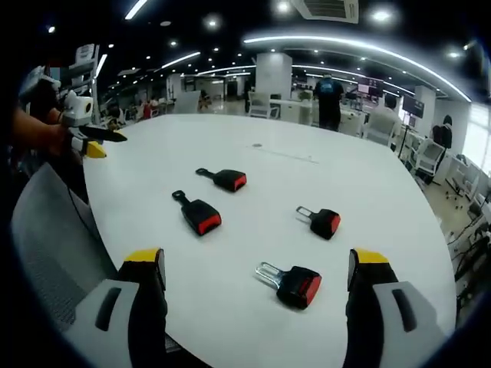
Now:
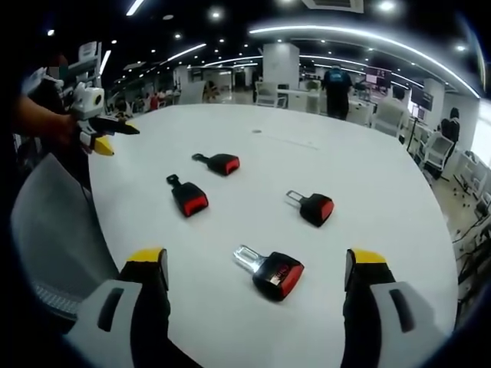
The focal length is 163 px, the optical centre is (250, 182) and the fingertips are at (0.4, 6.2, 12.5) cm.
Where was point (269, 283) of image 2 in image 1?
[294, 295]
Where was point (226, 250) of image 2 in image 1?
[246, 267]
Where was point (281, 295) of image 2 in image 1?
[305, 305]
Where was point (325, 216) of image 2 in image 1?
[334, 230]
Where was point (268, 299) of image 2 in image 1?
[291, 309]
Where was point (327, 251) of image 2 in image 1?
[339, 261]
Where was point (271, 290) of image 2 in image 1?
[294, 302]
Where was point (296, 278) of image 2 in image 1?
[316, 288]
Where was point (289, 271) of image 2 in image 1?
[311, 283]
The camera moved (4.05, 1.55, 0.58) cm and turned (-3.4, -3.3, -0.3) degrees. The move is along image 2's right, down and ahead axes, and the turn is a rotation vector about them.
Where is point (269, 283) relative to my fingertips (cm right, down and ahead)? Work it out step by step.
Match in image 1: (294, 295)
Lens distortion: too large to triangulate
Depth by eye ≈ 15.3 cm
Right of the camera ≈ 2.1 cm
Down from the camera ≈ 11.1 cm
From the fingertips = (right, down, depth) - fingertips = (2.1, 11.1, 15.3) - (0.4, 6.2, 12.5) = (1.7, 4.9, 2.8) cm
Between the fingers? no
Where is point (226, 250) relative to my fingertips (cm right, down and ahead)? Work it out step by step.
Match in image 1: (246, 267)
Lens distortion: small
Without the rotation = (246, 267) rotated by (3.4, 3.3, 0.3) degrees = (255, 255)
Disparity in x = 255 - 226 = 29 px
Pixels from centre = 255 - 250 = 5 px
Depth = (focal length · move right - pixels from centre · move ahead) / disparity = (163 · 4.05 - 5 · 0.58) / 29 = (660.15 - 2.9) / 29 = 657.25 / 29 = 22.7 cm
Right of the camera ≈ -3.5 cm
Down from the camera ≈ 10.2 cm
From the fingertips = (right, down, depth) - fingertips = (-3.5, 10.2, 22.7) - (0.4, 6.2, 12.5) = (-3.9, 4.0, 10.2) cm
Between the fingers? no
